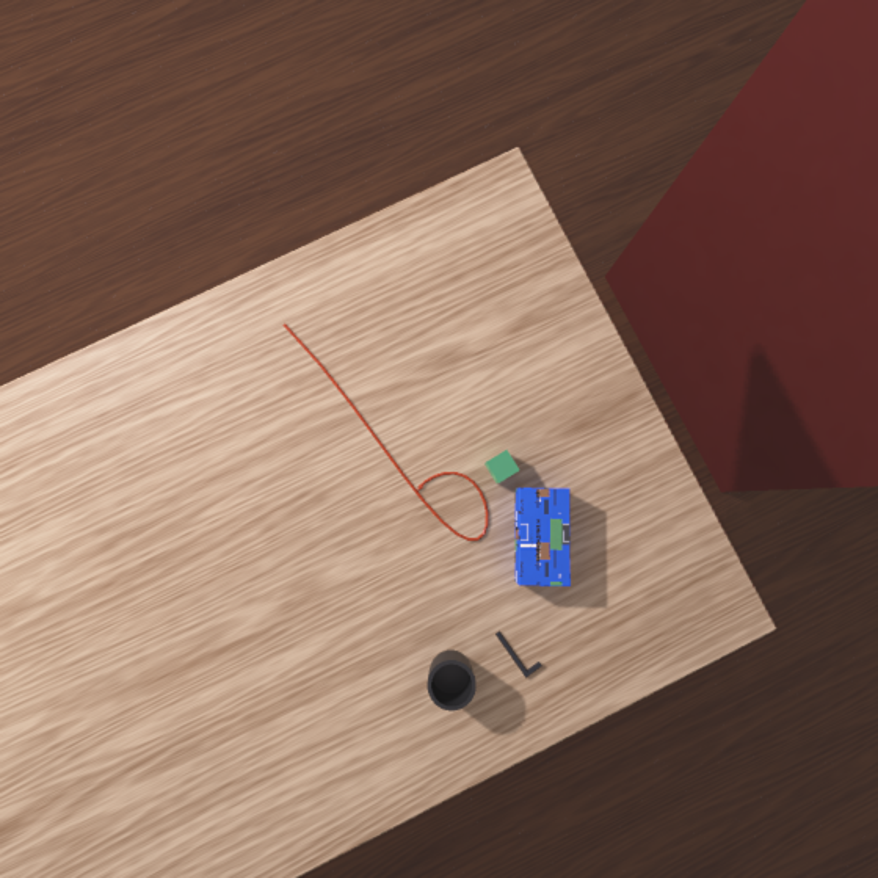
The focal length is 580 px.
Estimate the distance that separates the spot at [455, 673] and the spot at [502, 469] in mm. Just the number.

192

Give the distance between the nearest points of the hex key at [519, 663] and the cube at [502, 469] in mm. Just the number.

138

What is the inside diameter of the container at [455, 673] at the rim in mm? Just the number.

35

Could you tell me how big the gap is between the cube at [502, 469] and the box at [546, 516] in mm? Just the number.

13

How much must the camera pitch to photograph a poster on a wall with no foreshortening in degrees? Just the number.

84

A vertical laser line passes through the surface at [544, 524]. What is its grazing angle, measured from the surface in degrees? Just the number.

90

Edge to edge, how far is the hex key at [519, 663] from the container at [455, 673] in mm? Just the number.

34

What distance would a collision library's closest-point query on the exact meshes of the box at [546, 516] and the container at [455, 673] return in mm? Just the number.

82

